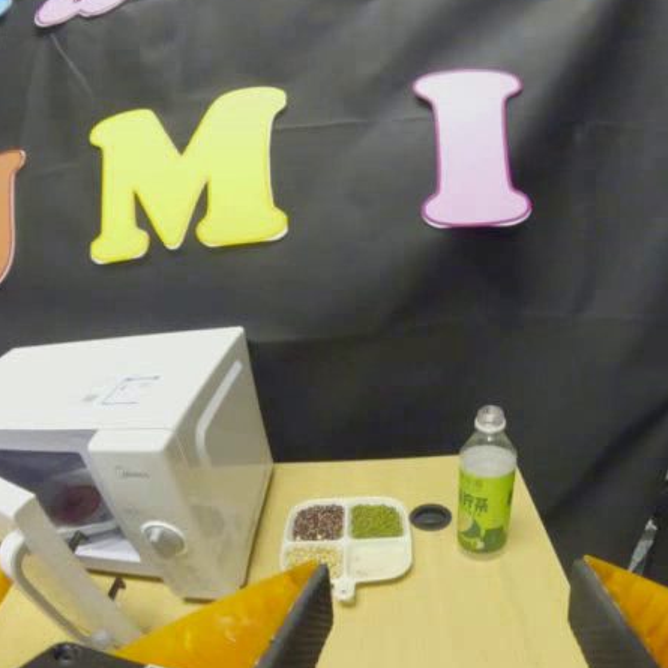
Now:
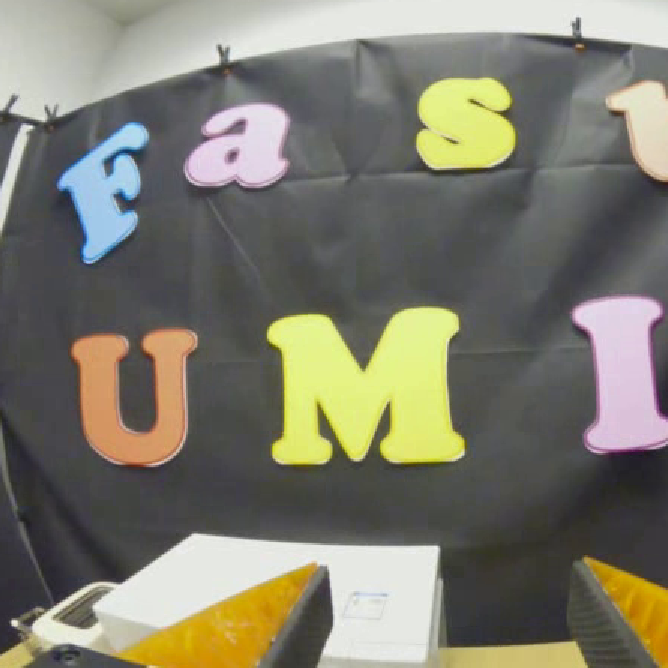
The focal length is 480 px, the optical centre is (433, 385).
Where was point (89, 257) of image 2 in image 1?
out of view
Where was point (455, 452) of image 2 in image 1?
[276, 230]
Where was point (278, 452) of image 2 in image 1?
[96, 251]
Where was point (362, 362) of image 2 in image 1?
[180, 146]
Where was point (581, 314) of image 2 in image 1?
[424, 85]
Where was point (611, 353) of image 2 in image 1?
[456, 123]
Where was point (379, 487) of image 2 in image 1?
[200, 281]
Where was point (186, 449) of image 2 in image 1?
[14, 267]
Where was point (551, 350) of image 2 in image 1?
[387, 121]
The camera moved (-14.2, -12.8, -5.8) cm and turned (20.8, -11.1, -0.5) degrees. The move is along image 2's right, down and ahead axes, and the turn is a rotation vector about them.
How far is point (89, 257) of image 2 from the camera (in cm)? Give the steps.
In image 1: out of view, so can't triangulate
Depth by eye ~ 80.3 cm
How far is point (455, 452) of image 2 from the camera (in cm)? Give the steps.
In image 1: (276, 230)
Lens distortion: too large to triangulate
Depth by eye ~ 85.2 cm
